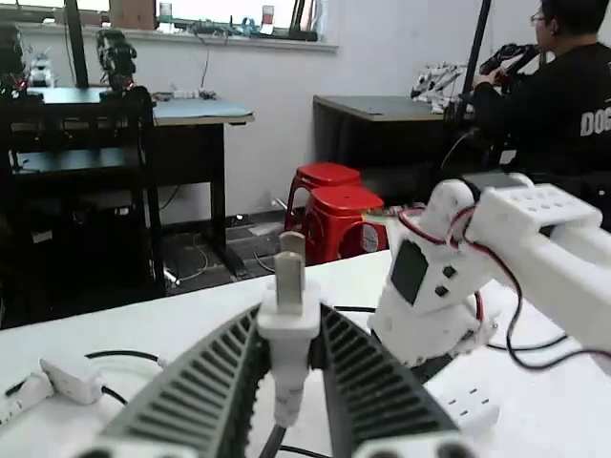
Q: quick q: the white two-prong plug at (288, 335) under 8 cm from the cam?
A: No.
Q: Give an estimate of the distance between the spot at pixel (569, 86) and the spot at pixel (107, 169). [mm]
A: ~1322 mm.
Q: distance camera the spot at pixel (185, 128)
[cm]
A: ~165.4 cm.
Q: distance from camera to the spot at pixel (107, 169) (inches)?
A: ~45.6 in.
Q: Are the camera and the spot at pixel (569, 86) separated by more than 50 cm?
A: Yes.
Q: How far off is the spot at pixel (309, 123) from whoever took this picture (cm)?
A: ~221.1 cm.
